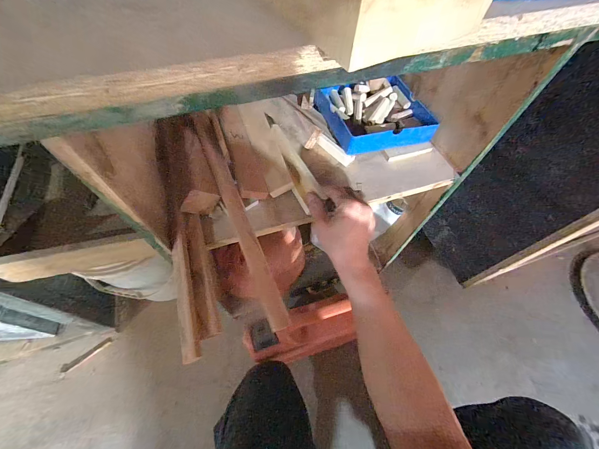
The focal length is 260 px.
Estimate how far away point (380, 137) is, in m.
0.496
